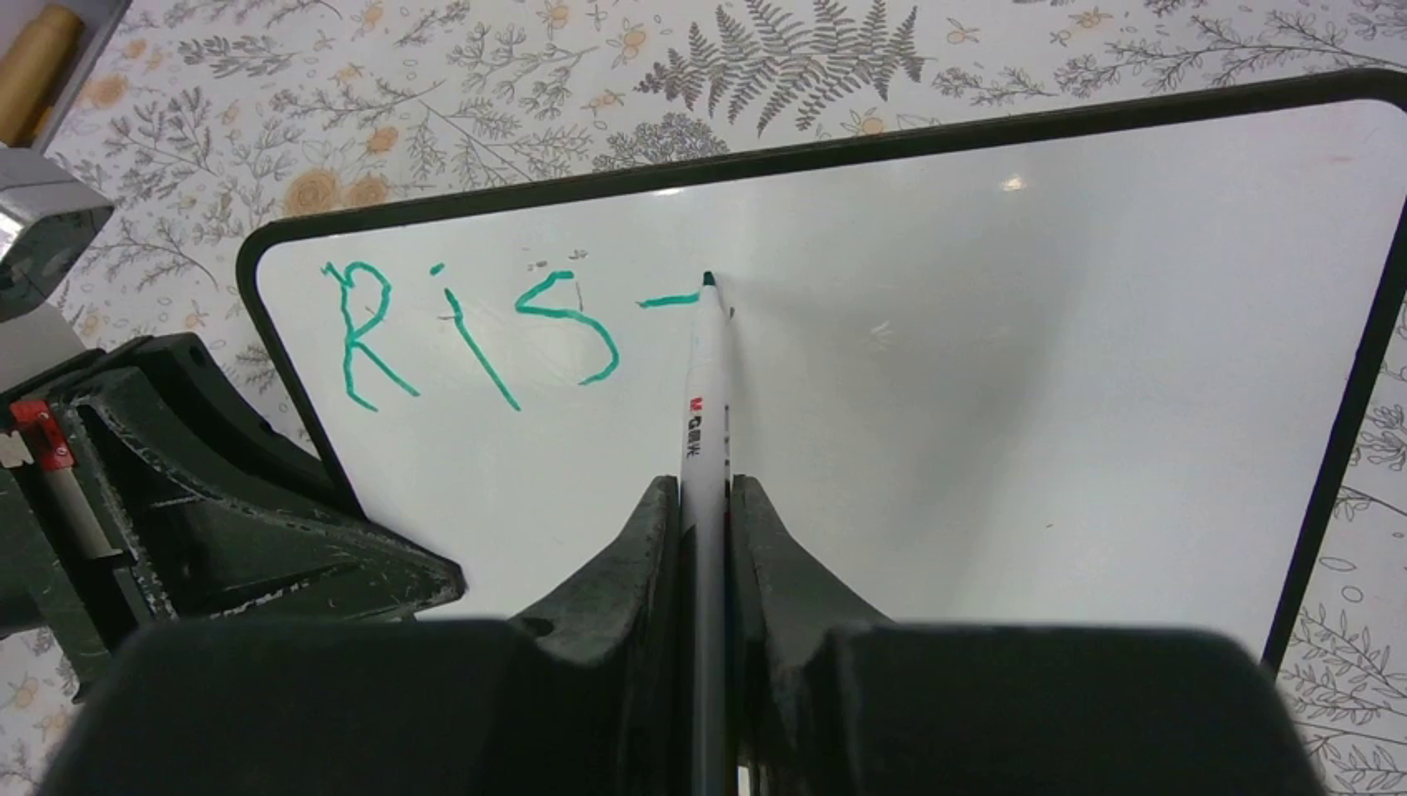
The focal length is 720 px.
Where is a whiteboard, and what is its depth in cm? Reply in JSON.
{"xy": [1047, 322], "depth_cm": 18.5}
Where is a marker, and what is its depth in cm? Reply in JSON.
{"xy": [705, 465], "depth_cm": 13.6}
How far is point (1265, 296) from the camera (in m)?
0.175
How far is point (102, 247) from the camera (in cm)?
46.4
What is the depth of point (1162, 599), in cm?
21.6
